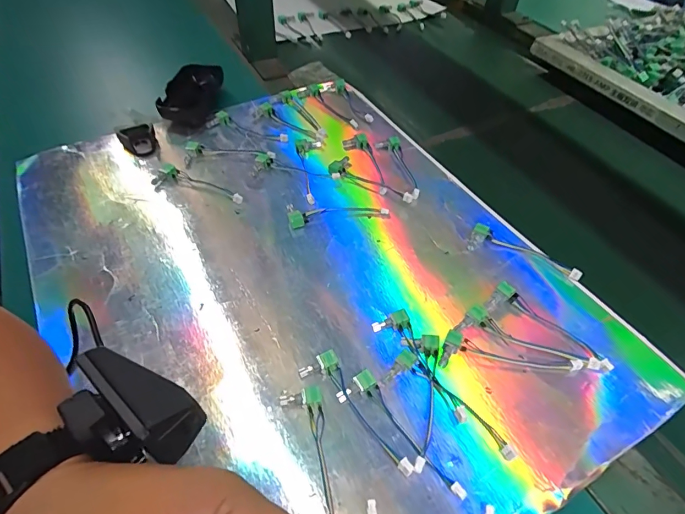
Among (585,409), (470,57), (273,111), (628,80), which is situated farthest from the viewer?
(470,57)

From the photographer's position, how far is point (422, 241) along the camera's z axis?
1.229 feet

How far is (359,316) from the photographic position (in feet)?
1.06

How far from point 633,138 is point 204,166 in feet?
1.71

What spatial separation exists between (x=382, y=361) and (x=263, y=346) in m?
0.09

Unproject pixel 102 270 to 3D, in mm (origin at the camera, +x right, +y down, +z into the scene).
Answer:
(-199, 11, 343)

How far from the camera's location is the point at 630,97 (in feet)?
1.69

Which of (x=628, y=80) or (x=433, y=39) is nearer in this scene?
(x=628, y=80)

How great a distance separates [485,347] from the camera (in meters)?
0.30

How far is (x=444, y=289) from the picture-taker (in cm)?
33.8

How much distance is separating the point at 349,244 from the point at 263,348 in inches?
4.72

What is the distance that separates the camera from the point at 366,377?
0.907 feet

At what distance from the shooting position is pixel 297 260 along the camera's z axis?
0.36 m

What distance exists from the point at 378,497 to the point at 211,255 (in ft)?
0.75

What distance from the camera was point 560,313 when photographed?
322mm

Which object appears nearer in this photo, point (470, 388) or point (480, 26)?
point (470, 388)

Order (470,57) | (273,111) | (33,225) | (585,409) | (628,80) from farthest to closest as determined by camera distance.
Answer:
(470,57) > (628,80) > (273,111) > (33,225) > (585,409)

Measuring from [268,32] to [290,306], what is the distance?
40.8 centimetres

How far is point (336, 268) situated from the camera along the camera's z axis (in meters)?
0.35

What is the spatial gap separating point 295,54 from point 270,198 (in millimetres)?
296

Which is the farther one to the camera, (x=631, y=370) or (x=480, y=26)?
(x=480, y=26)

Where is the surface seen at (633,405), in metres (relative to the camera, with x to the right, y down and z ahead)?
(0.191, 0.097, 0.272)

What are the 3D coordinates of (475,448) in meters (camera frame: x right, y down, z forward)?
(0.081, 0.117, 0.253)
